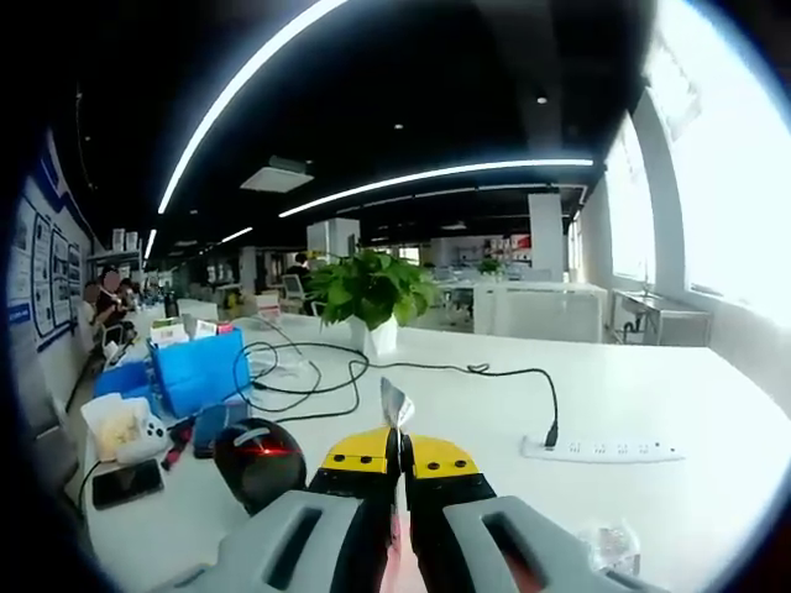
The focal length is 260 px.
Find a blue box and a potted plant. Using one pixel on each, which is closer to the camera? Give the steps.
Blue box: pixel (193, 370), depth ~ 37.1 cm
Potted plant: pixel (372, 289), depth ~ 67.4 cm
Comparison: 37.1 < 67.4
Answer: blue box
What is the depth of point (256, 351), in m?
0.767
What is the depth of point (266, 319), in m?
1.098
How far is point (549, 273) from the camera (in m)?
4.428
